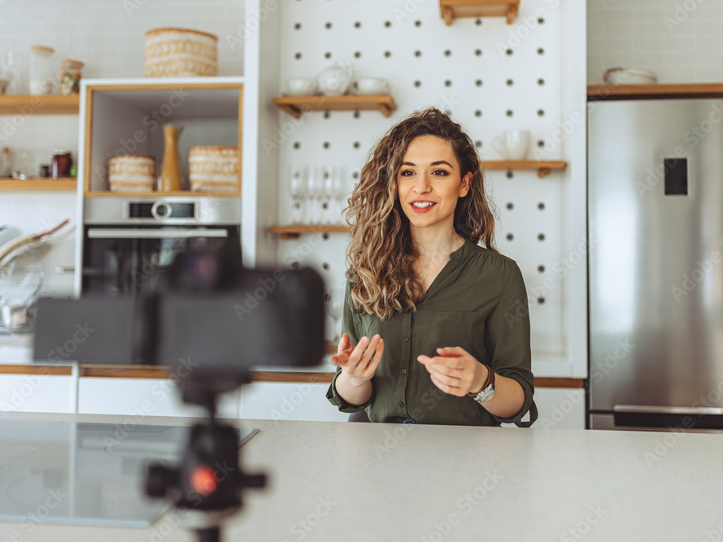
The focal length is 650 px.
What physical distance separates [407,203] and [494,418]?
0.55 meters

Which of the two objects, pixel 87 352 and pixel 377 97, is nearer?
pixel 87 352

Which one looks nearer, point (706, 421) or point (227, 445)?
point (227, 445)

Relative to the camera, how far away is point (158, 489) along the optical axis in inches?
16.3

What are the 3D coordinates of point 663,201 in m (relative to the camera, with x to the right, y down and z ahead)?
(1.11, -0.26, 2.42)

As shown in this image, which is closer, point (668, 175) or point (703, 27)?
point (668, 175)

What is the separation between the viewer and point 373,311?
1.60 meters

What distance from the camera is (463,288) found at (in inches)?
63.1

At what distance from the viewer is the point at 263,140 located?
2678 mm

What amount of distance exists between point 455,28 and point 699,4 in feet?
3.76

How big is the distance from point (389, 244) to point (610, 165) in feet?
4.05

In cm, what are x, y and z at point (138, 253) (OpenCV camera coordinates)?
(-90, -7, 263)

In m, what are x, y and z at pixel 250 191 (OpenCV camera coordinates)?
(-0.44, -0.32, 2.58)

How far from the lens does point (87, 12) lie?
3.24 m

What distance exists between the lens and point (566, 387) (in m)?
2.41

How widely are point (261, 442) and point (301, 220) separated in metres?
1.83

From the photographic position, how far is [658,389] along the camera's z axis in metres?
2.41

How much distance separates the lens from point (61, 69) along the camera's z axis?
3047 mm

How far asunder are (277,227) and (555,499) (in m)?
2.08

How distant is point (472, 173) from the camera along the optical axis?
1.69 meters

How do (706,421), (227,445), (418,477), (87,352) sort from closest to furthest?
(87,352)
(227,445)
(418,477)
(706,421)

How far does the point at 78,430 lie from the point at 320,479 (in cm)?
48

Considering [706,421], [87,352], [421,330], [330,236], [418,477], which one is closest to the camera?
[87,352]
